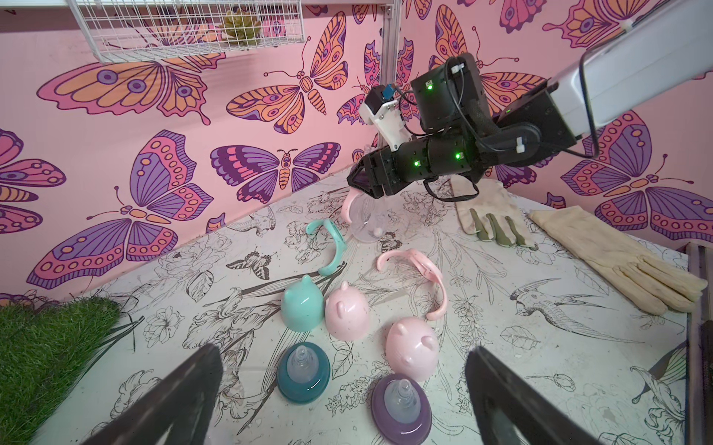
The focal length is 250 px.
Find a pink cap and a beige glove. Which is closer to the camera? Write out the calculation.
Pink cap: pixel (347, 305), depth ≈ 34.7 cm
Beige glove: pixel (568, 221), depth ≈ 51.9 cm
Depths: 34.7 < 51.9
Closer: pink cap
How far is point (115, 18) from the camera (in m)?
0.378
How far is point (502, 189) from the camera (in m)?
0.632
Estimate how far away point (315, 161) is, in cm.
72.3
